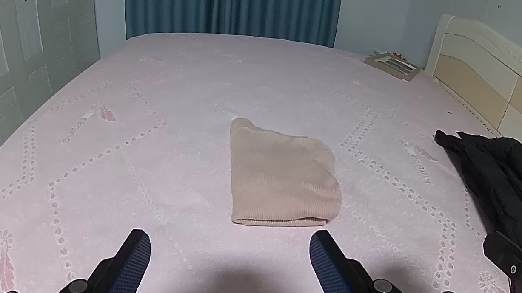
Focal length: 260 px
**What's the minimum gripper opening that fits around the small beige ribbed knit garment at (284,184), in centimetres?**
19.8 cm

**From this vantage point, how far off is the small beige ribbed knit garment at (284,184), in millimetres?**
455 mm

